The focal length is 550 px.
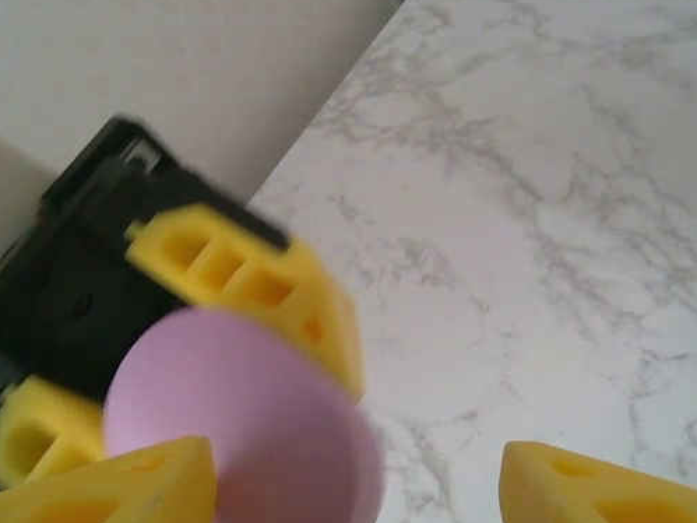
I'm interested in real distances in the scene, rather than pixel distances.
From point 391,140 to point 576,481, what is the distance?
0.607 metres

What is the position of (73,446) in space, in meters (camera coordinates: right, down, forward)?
(-0.059, 0.040, 0.118)

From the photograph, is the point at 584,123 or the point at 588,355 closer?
the point at 588,355

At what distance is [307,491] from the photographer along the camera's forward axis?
0.093 meters

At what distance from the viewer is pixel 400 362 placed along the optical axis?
19.49 inches

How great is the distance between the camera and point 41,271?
5.59 inches

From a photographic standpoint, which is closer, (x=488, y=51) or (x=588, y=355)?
(x=588, y=355)

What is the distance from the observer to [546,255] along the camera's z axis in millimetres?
460

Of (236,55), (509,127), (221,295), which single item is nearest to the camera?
(221,295)

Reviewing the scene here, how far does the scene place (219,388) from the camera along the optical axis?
10.5 cm

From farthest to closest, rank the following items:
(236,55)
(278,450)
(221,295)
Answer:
(236,55) > (221,295) > (278,450)

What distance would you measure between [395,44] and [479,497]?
589mm

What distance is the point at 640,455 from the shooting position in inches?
13.83

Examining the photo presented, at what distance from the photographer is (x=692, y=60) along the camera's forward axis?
465mm

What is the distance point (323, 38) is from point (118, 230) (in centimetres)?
75.6

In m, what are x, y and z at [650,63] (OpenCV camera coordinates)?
(0.273, -0.179, 0.490)

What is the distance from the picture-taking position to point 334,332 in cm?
12.0

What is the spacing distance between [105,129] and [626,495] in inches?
6.05

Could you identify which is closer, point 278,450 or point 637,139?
point 278,450

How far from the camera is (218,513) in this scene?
0.312 ft

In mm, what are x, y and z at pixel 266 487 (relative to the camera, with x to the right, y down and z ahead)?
(-14, 38, 94)

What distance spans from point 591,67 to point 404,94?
0.754ft
